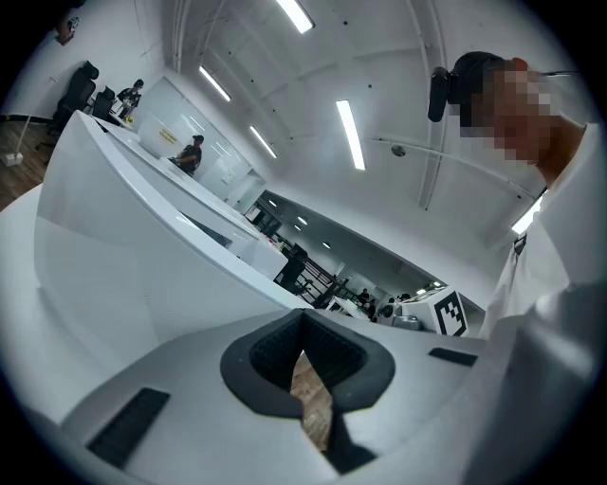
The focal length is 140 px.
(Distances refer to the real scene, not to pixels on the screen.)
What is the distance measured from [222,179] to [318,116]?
3.547 meters

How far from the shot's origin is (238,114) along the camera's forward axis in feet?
11.682

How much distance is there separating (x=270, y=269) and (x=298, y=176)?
5081 mm

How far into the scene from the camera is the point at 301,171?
15.987ft

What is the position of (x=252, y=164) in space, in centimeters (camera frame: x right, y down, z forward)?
(-177.6, -269.9, 465.6)

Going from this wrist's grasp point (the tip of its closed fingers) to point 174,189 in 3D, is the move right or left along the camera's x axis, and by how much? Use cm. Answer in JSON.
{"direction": "left", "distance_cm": 18.7}

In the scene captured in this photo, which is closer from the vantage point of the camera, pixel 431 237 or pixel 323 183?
pixel 431 237

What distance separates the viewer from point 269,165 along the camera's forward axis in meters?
5.040

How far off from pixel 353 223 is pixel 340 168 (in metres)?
1.750

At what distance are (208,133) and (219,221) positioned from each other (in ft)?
17.415

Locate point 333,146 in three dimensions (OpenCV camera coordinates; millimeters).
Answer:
(806, -2417, 3292)

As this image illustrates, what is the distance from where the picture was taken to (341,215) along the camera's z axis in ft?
11.708

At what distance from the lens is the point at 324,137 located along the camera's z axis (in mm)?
3216

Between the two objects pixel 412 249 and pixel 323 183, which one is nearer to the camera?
pixel 412 249

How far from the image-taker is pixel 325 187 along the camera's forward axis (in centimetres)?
412.4

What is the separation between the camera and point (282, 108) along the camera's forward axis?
3114 mm

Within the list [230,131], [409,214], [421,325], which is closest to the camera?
[421,325]

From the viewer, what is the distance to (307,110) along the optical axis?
8.961 ft

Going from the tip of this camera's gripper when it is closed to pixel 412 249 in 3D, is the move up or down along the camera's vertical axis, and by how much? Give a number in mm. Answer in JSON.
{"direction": "down", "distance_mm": 161}

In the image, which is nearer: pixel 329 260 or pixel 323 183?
pixel 323 183

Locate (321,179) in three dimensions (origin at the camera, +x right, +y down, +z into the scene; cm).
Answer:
(59.4, -189.7, 431.4)

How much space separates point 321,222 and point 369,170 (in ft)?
8.191

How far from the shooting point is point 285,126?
375.8cm

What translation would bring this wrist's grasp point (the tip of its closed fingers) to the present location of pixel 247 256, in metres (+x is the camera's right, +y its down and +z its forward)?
(-0.122, -0.018, 0.175)

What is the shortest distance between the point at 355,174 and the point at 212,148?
4.444m

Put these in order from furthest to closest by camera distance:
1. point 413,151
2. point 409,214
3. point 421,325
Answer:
point 409,214 → point 413,151 → point 421,325

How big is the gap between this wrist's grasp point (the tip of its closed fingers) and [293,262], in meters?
1.969
